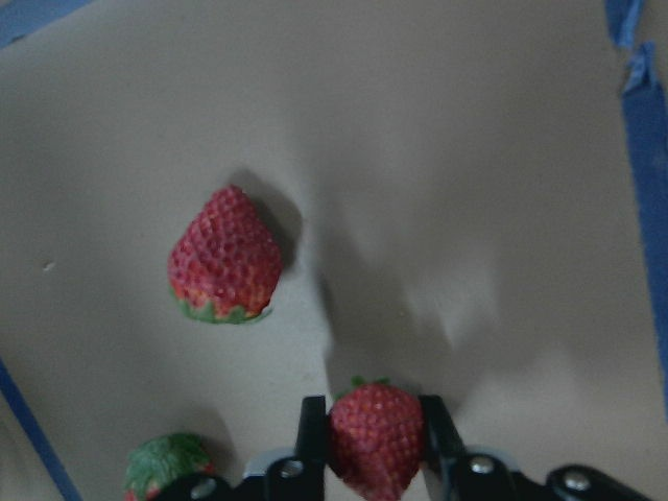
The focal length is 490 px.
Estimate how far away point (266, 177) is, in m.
0.142
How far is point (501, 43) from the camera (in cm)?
11.7
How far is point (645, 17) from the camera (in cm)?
11.0
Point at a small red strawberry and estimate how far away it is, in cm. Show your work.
Position in the image: (223, 265)
Endpoints: (188, 316), (261, 222)
Size in the image = sqrt((261 - 188)**2 + (316 - 222)**2) = 119 px
Actual size ~ 3.3 cm
Distance from the camera = focal length * actual size / size in the image = 490 * 3.3 / 119 = 13.6 cm
